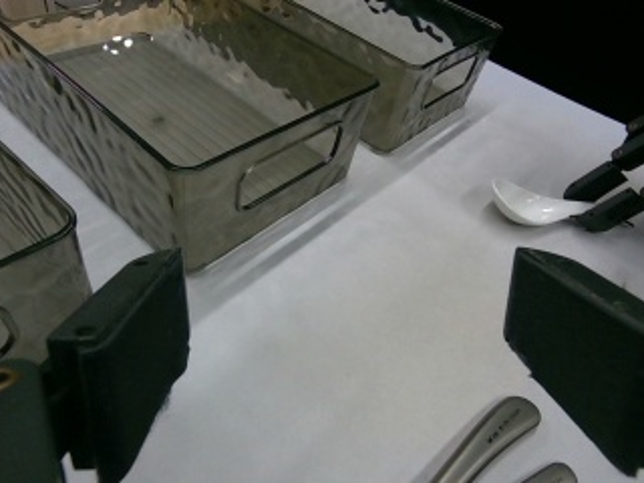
Question: Check if the spoon at (534, 202) is closer to camera than the spot at pixel (67, 194). Answer yes or no.
Answer: No

Question: Could you estimate how far the spot at pixel (9, 369) is from the camera?
Answer: About 62 mm from the camera.

Question: Which one is more distant from the lens: the spot at pixel (49, 131) or the spot at pixel (153, 85)?
Answer: Farther: the spot at pixel (153, 85)

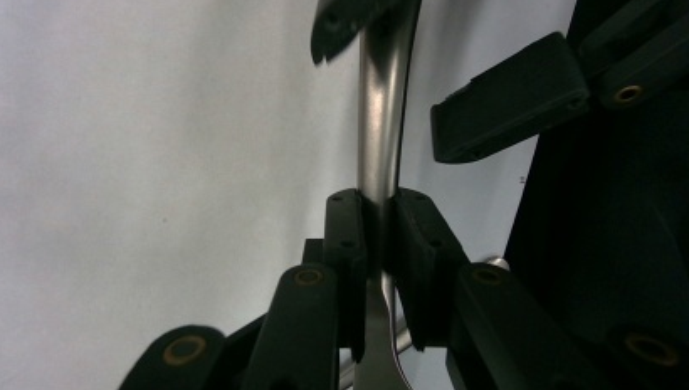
Question: Check if the spot at pixel (73, 118) is closer to camera than the long polished steel utensil at (377, 118). Answer yes or no.
Answer: No

Question: Could you estimate how far the spot at pixel (400, 200) is from the camera?
Answer: About 90 mm from the camera.

